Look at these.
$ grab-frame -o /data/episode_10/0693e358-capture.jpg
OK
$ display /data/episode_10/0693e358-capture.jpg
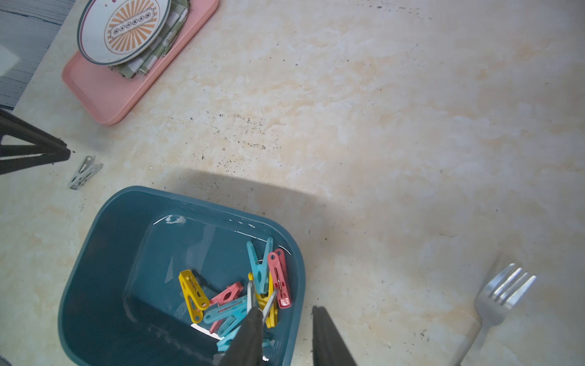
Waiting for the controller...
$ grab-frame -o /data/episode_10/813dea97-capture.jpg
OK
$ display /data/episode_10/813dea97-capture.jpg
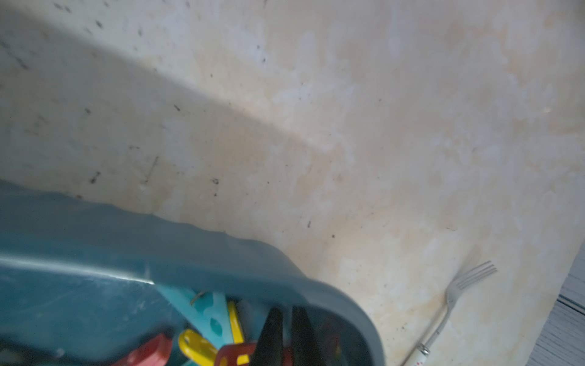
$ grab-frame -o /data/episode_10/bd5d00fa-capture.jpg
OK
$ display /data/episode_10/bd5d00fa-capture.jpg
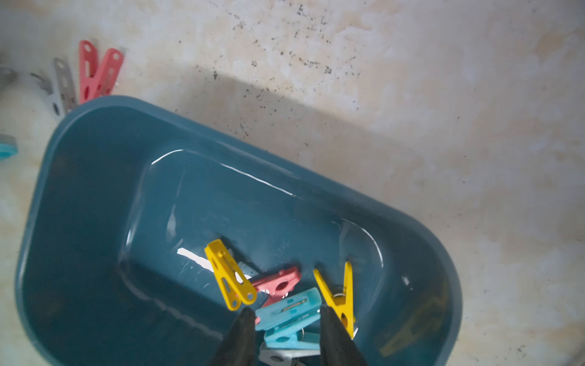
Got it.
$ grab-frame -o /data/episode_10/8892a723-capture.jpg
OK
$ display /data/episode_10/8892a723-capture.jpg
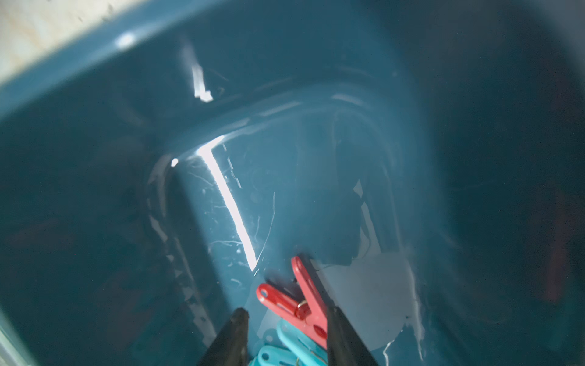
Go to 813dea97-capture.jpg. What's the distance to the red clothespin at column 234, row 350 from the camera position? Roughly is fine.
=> 9 cm
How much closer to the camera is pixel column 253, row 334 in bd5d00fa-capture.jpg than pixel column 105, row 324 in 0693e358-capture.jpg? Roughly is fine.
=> 14 cm
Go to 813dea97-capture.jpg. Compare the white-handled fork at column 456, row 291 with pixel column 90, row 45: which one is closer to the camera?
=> pixel column 90, row 45
